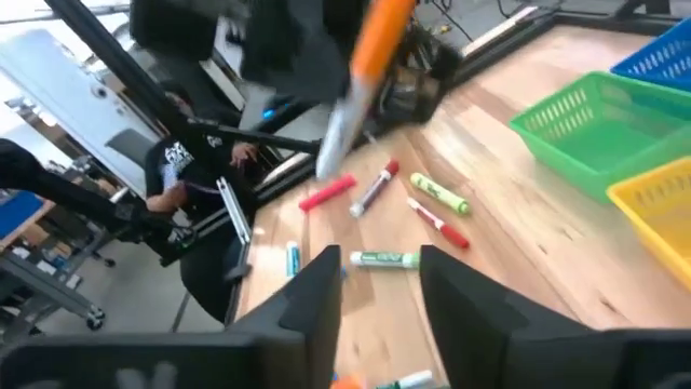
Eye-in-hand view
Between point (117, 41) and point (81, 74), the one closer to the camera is point (117, 41).
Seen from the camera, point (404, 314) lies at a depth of 372mm.
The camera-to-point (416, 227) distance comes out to 463mm.
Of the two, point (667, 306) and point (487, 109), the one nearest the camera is point (667, 306).
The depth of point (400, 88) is 233mm.
